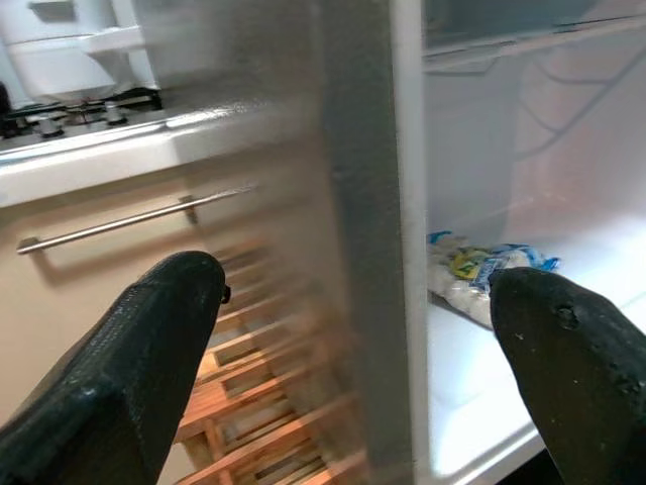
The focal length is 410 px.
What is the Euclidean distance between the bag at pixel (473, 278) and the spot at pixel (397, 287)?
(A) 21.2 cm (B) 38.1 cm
A
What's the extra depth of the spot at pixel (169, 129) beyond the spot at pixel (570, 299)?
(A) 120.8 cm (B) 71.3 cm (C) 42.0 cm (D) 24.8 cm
C
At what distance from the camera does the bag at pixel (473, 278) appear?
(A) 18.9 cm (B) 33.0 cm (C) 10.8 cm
B
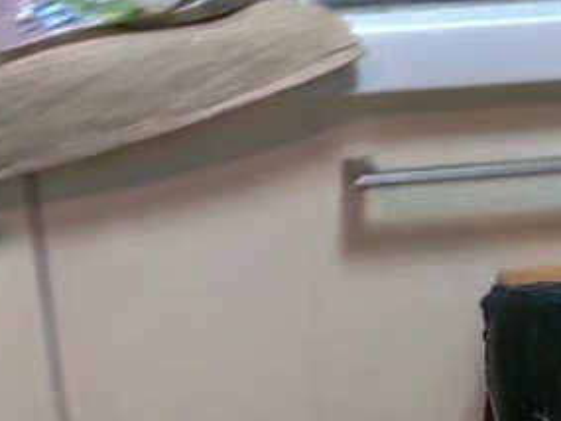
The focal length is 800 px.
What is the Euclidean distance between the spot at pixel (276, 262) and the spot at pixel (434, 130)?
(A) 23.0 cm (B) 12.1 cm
B
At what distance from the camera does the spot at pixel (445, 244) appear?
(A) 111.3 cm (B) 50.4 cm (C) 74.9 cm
B
